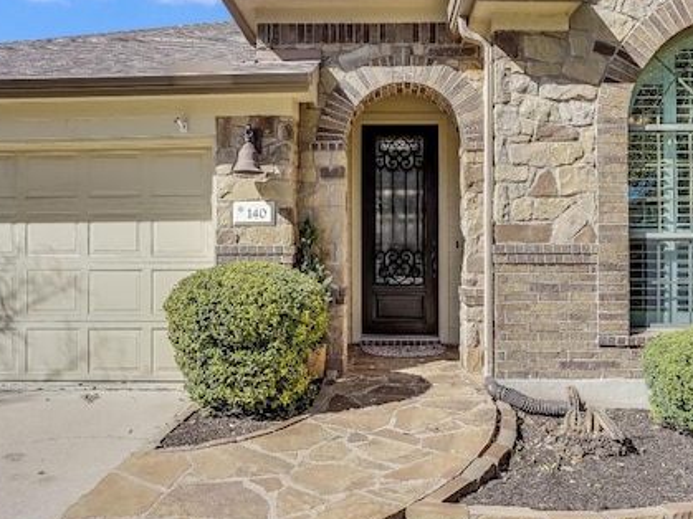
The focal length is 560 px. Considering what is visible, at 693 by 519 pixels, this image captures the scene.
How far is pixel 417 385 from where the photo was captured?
5507 millimetres

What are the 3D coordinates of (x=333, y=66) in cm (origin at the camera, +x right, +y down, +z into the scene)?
(-12, -197, 580)

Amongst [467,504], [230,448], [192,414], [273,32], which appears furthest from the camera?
[273,32]

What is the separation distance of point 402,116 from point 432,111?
1.28 ft

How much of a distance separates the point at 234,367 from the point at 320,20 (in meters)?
3.58

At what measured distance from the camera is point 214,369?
4.60 meters

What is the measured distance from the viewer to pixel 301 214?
595 centimetres

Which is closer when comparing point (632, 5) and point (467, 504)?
point (467, 504)

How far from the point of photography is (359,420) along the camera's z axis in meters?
4.64

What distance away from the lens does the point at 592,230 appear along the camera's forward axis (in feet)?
16.6

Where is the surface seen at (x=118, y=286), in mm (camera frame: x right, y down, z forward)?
(-2334, 282, 6082)

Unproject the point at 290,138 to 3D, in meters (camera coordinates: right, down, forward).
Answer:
(-0.54, -1.20, 5.66)

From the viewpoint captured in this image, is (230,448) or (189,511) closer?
(189,511)

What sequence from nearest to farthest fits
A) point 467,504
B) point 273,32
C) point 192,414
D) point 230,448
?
point 467,504 → point 230,448 → point 192,414 → point 273,32

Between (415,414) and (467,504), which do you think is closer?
(467,504)

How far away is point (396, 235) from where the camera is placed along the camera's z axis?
749 cm

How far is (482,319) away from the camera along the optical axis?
557cm

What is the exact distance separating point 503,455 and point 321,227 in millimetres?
3014

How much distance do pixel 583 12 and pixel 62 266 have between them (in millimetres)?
5744

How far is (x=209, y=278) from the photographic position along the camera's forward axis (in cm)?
483

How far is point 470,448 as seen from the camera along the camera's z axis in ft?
12.9

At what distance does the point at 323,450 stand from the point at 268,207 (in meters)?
2.50

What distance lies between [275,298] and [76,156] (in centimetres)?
301
